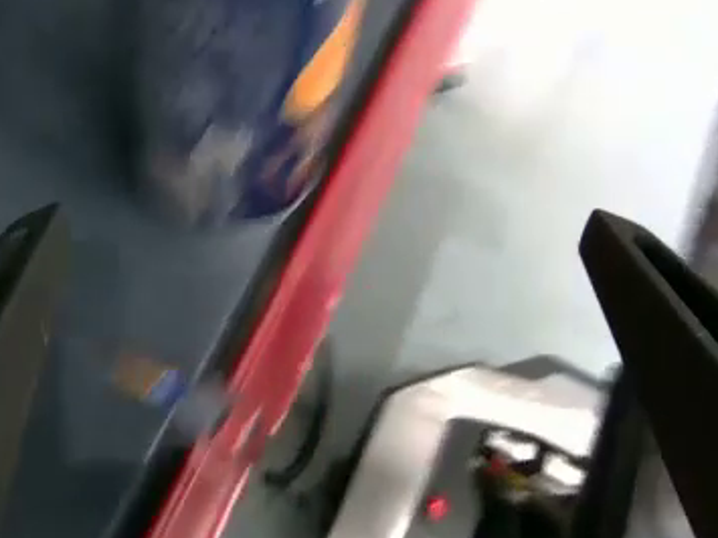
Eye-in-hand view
the point at (265, 235) distance to camera - 23 cm.
the point at (280, 126) range from camera - 19 cm.
the point at (522, 458) camera distance - 104 cm.
range to the point at (642, 243) - 12 cm.
